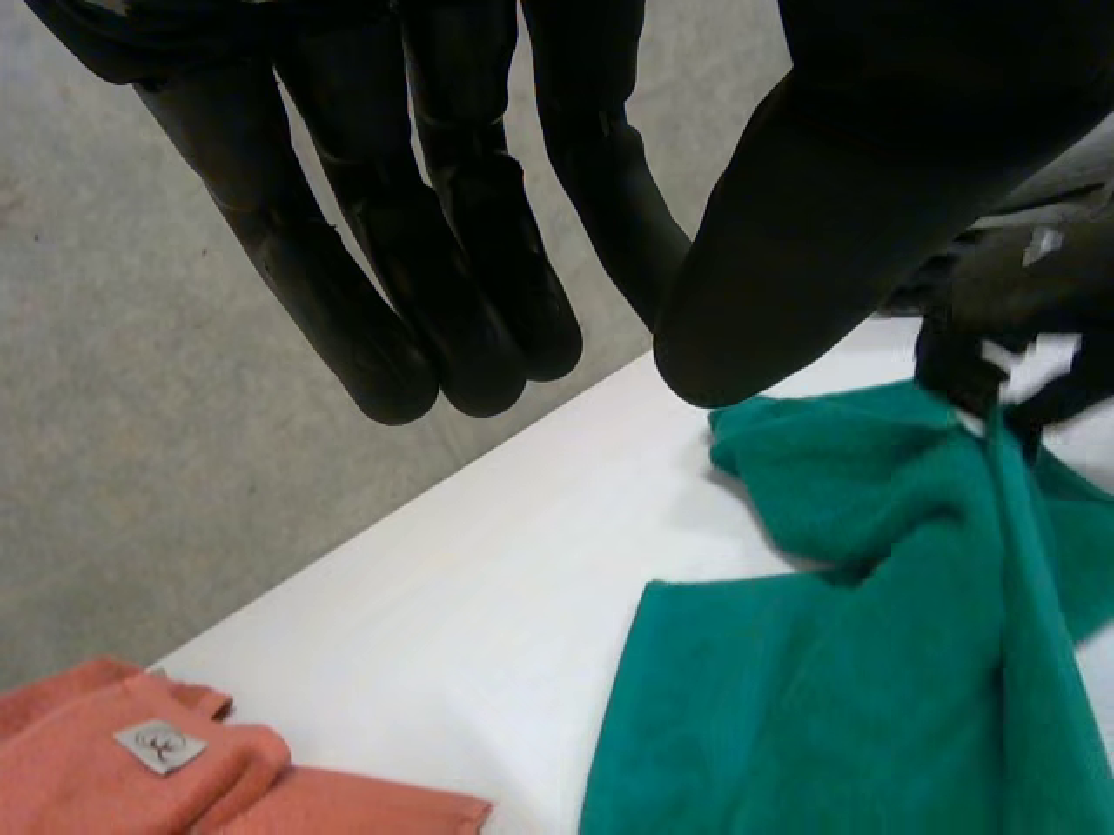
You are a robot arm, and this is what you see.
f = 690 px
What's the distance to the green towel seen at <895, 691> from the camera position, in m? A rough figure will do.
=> 0.32 meters
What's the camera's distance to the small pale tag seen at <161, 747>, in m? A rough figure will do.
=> 0.43 meters
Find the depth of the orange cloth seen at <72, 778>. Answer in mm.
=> 395 millimeters
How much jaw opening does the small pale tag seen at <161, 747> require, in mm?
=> 30 millimeters
